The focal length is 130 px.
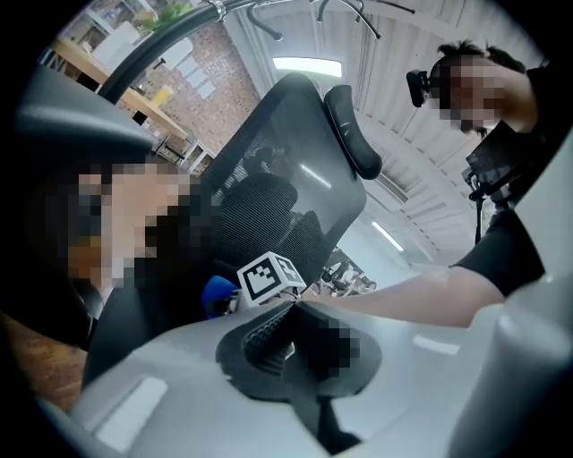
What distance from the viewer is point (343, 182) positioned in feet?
1.333

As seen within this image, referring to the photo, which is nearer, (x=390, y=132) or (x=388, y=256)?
(x=390, y=132)

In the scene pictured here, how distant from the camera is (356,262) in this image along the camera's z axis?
3808 millimetres

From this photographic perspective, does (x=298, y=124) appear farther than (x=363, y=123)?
No

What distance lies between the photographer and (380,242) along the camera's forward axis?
374.5cm

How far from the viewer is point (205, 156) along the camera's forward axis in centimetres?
239.3

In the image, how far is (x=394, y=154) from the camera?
63.42 inches

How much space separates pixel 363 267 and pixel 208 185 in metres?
4.453

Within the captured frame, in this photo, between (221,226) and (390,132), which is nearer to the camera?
(221,226)

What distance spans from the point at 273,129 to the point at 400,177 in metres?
2.988

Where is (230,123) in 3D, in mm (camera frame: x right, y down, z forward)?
(-1260, -2299, 2312)

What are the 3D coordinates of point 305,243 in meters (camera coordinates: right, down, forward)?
(0.046, 0.037, 0.378)

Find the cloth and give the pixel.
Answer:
(218, 292)

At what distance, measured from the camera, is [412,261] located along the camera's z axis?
3.172 meters

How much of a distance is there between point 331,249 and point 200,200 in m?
0.407

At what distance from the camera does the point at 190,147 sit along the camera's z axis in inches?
78.74

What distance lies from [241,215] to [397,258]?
4.781 meters

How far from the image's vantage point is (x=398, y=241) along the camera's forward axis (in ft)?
10.726
